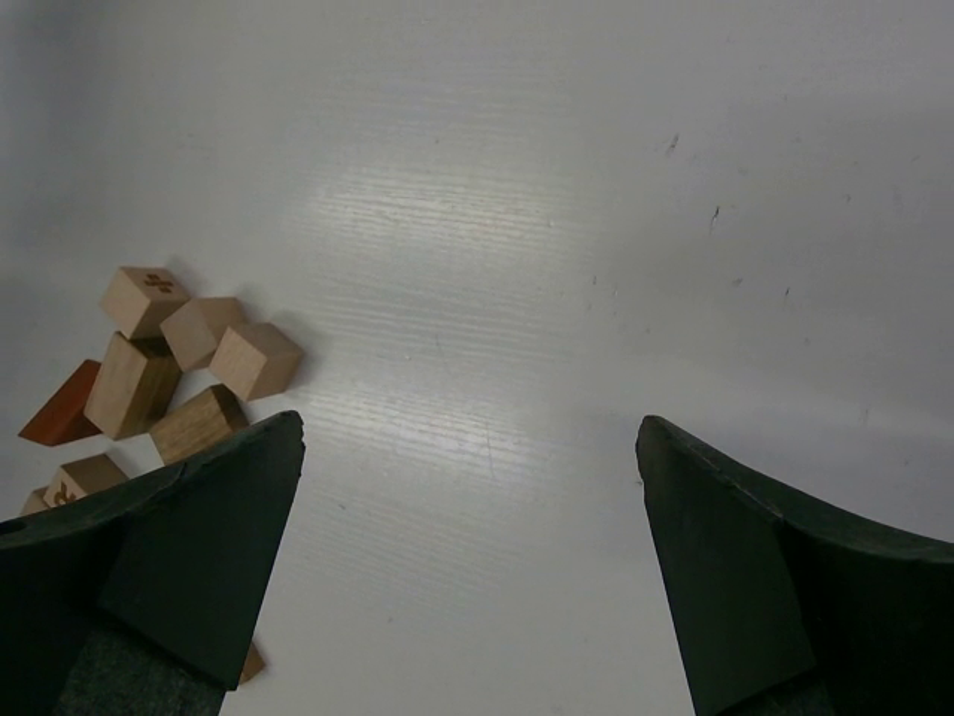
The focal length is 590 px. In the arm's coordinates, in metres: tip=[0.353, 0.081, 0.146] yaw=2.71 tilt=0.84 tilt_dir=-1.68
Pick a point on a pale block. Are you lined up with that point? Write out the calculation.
Pale block: pixel (194, 331)
Spot straight below the gripper: (577, 369)
Offset right in the image ≈ -0.201 m
Offset up in the image ≈ 0.016 m
Image right, in the arm's axes = (cos(yaw), sin(yaw)) = (cos(2.71), sin(2.71)) = (-0.908, 0.418)
Image up, in the arm's axes = (-sin(yaw), cos(yaw)) = (-0.418, -0.908)
Move = offset right × image right + offset up × image up = -0.201 × (-0.908, 0.418) + 0.016 × (-0.418, -0.908) = (0.176, -0.099) m
New position = tip + move = (0.353, 0.081) + (0.176, -0.099) = (0.529, -0.018) m
Length of the move = √(0.176² + (-0.099)²) = 0.202 m
Lined up (within 0.02 m)? 0.202 ≥ 0.02, so no
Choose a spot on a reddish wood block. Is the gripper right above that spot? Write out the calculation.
Reddish wood block: pixel (61, 424)
Spot straight below the gripper: (577, 369)
Offset right in the image ≈ -0.306 m
Offset up in the image ≈ -0.041 m
Image right, in the arm's axes = (cos(yaw), sin(yaw)) = (cos(2.71), sin(2.71)) = (-0.908, 0.418)
Image up, in the arm's axes = (-sin(yaw), cos(yaw)) = (-0.418, -0.908)
Move = offset right × image right + offset up × image up = -0.306 × (-0.908, 0.418) + (-0.041) × (-0.418, -0.908) = (0.295, -0.091) m
New position = tip + move = (0.353, 0.081) + (0.295, -0.091) = (0.648, -0.010) m
Length of the move = √(0.295² + (-0.091)²) = 0.309 m
Lined up (within 0.02 m)? 0.309 ≥ 0.02, so no
